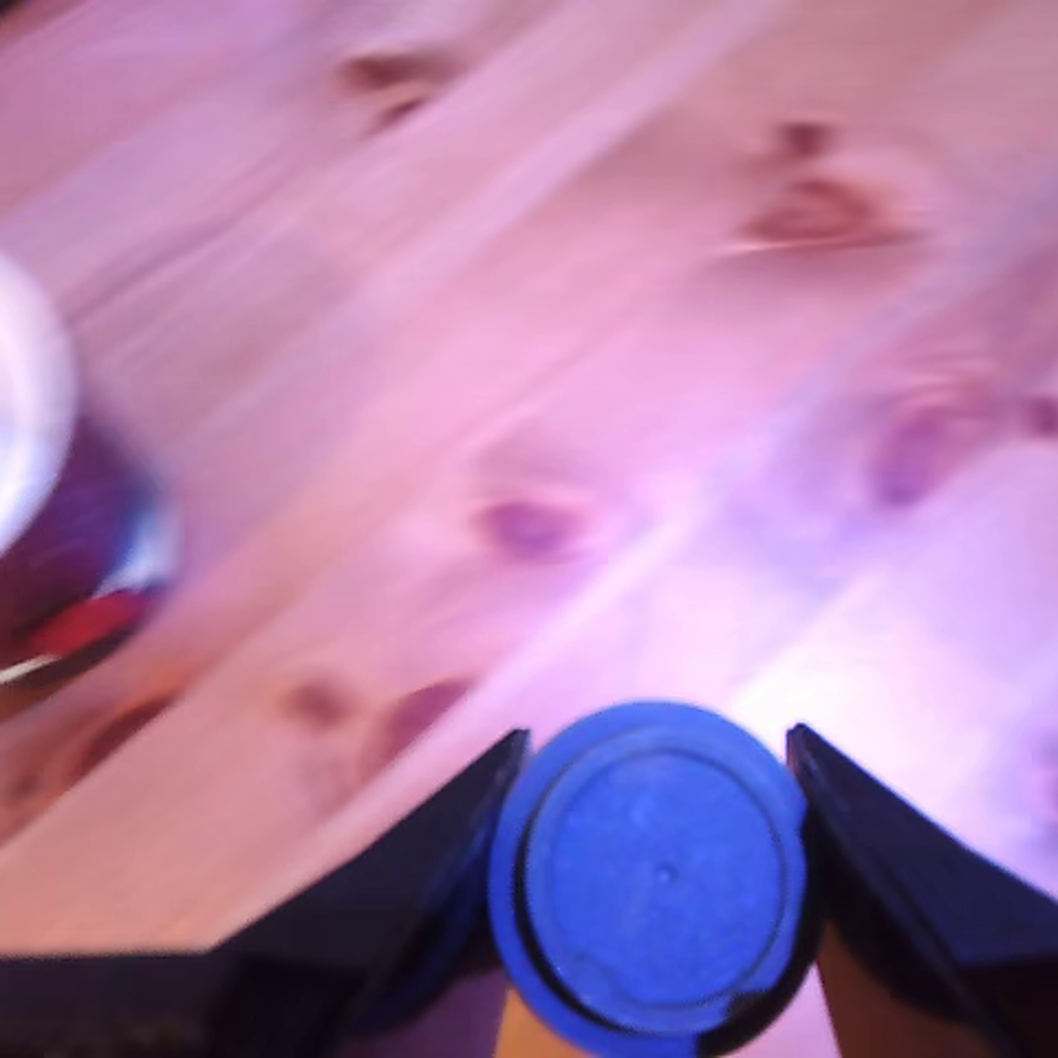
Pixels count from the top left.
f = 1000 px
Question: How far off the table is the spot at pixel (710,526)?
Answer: 0 inches

